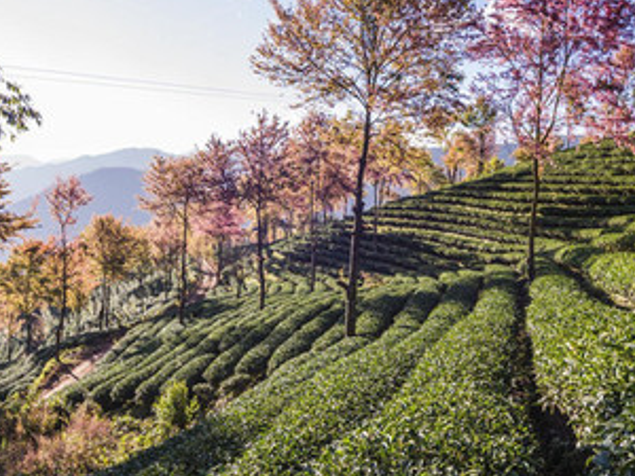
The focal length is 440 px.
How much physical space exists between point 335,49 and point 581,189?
31234mm

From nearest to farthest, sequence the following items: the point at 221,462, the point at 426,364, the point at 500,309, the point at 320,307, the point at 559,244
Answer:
the point at 221,462
the point at 426,364
the point at 500,309
the point at 320,307
the point at 559,244

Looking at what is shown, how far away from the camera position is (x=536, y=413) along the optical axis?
25.9 feet

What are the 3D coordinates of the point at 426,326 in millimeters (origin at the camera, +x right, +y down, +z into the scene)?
(3796, 2992, 14375)

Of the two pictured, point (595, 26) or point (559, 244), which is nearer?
point (595, 26)

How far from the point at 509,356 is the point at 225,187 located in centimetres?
2690

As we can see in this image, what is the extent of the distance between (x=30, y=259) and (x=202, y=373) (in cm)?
3287

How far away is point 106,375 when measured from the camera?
2390 cm

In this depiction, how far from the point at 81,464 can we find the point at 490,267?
2274cm

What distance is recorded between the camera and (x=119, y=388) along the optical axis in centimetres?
2049

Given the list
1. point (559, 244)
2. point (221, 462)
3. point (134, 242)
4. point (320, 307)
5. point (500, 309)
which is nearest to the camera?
point (221, 462)

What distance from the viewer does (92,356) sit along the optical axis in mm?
34776

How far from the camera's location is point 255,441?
789cm

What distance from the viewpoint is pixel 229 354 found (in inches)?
801

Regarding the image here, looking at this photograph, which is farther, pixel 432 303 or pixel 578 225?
pixel 578 225

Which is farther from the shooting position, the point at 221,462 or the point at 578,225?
the point at 578,225

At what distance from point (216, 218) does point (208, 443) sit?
27.5 m

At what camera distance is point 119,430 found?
16.5 metres

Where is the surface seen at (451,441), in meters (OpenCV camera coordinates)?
(1.53, 2.26, 4.69)

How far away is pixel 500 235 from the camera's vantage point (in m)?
34.8

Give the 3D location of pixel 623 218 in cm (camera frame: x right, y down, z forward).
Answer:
(2170, -137, 2801)

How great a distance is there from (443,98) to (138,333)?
28.8 m

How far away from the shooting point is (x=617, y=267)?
1458 cm
